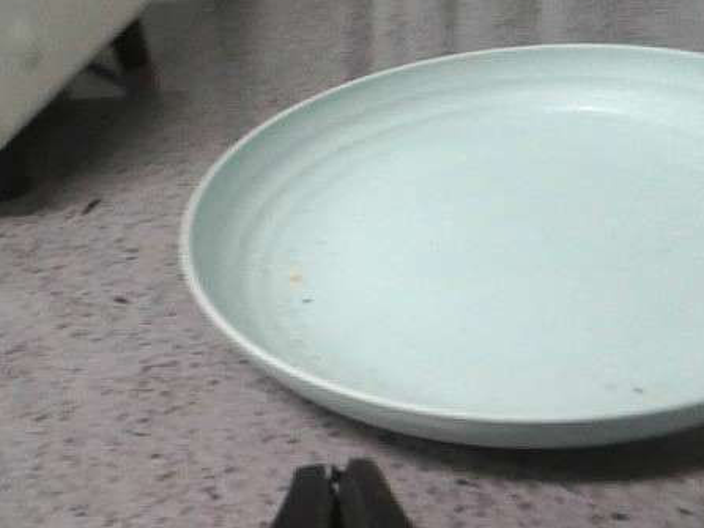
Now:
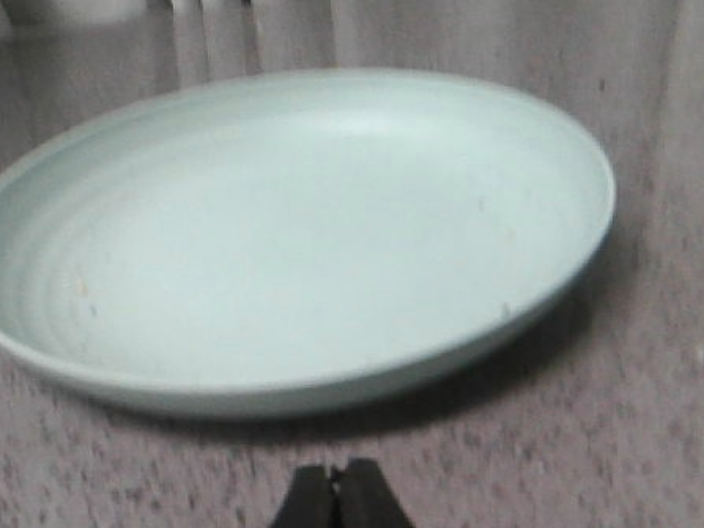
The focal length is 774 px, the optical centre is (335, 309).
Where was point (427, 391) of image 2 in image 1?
[681, 435]
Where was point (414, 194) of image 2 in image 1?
[656, 191]
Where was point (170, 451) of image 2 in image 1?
[391, 470]
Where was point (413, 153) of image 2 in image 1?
[652, 141]
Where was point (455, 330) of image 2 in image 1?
out of view
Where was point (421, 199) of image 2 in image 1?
[663, 197]
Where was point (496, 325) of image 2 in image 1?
out of view
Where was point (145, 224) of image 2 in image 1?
[355, 209]
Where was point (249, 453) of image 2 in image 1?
[476, 484]
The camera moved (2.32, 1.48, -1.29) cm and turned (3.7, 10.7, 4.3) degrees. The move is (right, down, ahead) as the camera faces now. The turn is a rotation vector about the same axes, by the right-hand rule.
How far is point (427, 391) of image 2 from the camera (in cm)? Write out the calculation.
Same point in image 1: (681, 435)
Lens distortion: small
Without the rotation = (681, 435) rotated by (-3.7, -10.7, -4.3) degrees = (532, 458)
Parallax in x = 532 - 427 = 105 px
Pixels from centre = 532 - 335 = 197 px
Depth = (focal length * move right - pixels from centre * move ahead) / parallax = (774 * 2.32 - 197 * (-1.29)) / 105 = (1795.68 - (-254.13)) / 105 = 2049.81 / 105 = 19.5 cm
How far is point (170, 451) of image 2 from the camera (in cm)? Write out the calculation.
Same point in image 1: (391, 470)
Lens distortion: small
Without the rotation = (391, 470) rotated by (-3.7, -10.7, -4.3) degrees = (260, 524)
Parallax in x = 260 - 170 = 90 px
Pixels from centre = 260 - 335 = -75 px
Depth = (focal length * move right - pixels from centre * move ahead) / parallax = (774 * 2.32 - (-75) * (-1.29)) / 90 = (1795.68 - 96.75) / 90 = 1698.93 / 90 = 18.9 cm
